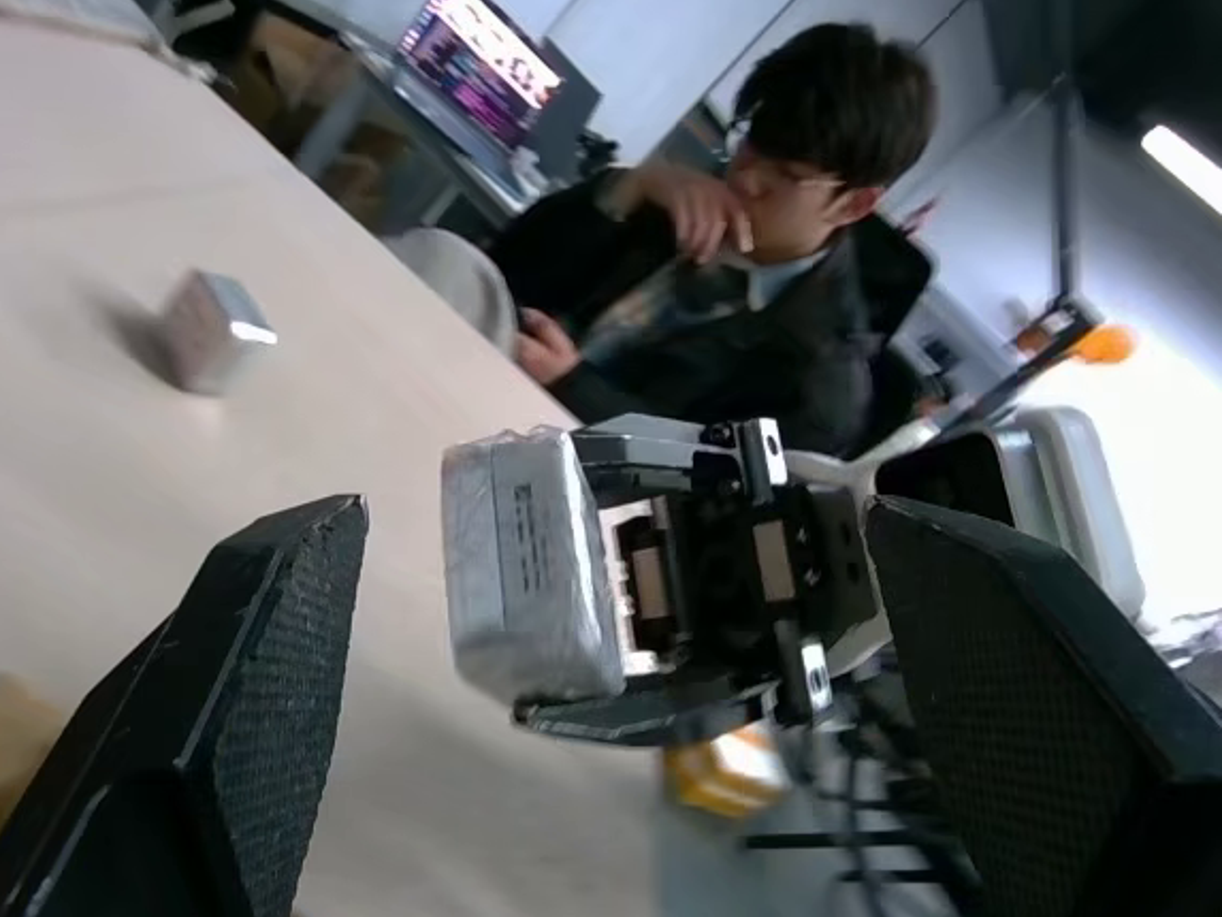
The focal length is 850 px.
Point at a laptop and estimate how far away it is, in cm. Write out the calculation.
Location: (470, 71)
Endpoints: (416, 20), (533, 126)
Size in the image = √((533 - 416)² + (126 - 20)²) = 158 px
Physical size ≈ 29.0 cm
Depth = focal length · physical size / size in the image = 850 · 29.0 / 158 = 156.0 cm
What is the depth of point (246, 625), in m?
0.065
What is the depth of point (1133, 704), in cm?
6.0
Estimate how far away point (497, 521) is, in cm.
14.1
